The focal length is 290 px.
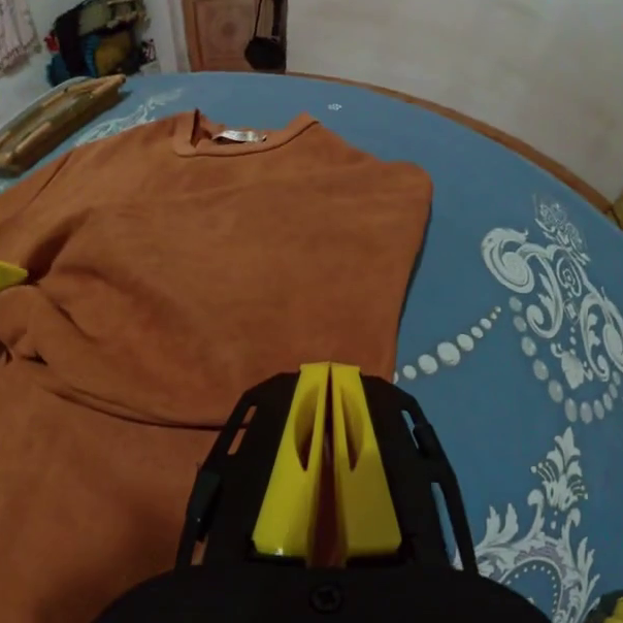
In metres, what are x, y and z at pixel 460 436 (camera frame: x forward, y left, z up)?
(0.204, -0.124, -0.098)

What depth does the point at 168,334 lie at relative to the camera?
0.790ft

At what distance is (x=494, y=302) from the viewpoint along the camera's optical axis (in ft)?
0.92

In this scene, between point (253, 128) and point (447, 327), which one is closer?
point (447, 327)

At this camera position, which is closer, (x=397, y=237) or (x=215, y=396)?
(x=215, y=396)

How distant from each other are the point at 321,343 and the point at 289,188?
0.22m

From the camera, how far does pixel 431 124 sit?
1.681 feet

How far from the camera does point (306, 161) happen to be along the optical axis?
0.38 meters

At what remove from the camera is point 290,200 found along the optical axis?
338 millimetres

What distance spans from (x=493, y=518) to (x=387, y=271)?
0.24 metres

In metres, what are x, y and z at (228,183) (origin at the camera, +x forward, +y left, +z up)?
(0.361, 0.107, 0.170)

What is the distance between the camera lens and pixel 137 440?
0.19 meters

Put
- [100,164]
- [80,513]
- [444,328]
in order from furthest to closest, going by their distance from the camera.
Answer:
[100,164]
[444,328]
[80,513]

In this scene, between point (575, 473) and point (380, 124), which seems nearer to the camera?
point (575, 473)

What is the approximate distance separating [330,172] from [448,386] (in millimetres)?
294

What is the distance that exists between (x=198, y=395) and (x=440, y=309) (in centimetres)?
23.3

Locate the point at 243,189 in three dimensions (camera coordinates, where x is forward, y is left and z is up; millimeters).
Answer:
(353, 84, 156)

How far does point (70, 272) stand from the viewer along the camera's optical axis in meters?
0.29

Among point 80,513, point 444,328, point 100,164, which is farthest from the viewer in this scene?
point 100,164

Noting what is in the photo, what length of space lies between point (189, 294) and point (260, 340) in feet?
0.29

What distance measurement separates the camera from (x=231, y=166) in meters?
0.38

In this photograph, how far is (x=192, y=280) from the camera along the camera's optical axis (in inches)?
10.80

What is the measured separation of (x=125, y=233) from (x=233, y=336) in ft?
0.72
